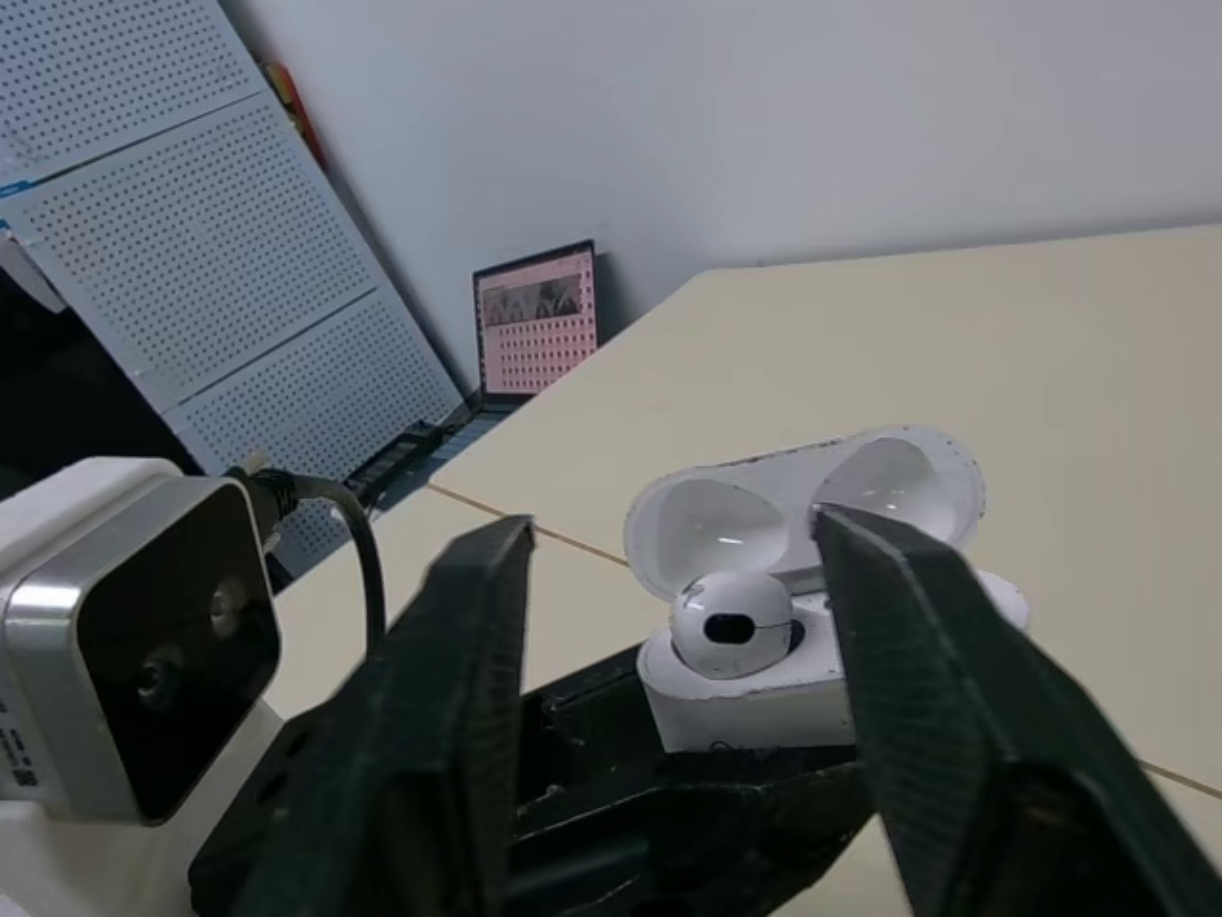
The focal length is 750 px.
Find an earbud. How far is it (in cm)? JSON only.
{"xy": [736, 614], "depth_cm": 9.8}
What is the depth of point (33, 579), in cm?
9.8
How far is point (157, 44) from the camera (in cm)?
112.4
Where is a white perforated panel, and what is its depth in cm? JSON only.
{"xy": [172, 191], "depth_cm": 115.8}
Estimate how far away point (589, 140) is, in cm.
84.5
